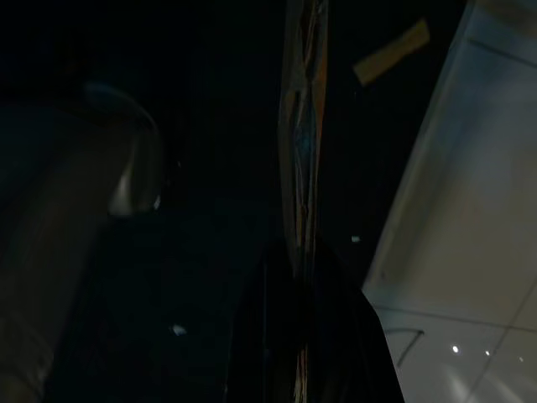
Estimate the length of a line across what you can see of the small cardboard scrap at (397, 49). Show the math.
Physical size ≈ 14.6 cm
Edge pixels: (357, 77), (428, 28)
Apparent size = √((428 − 357)² + (77 − 28)²) = 86 px
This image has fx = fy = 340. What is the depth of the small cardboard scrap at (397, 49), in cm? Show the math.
Distance from the camera = focal length × physical size ÷ apparent size = 340 × 14.6 ÷ 86 = 57.7 cm
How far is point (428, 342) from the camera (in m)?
0.870
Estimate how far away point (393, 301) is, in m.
0.813
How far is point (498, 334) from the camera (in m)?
0.895
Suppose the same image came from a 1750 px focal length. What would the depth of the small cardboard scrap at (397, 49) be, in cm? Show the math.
Distance from the camera = focal length × physical size ÷ apparent size = 1750 × 14.6 ÷ 86 = 297.1 cm
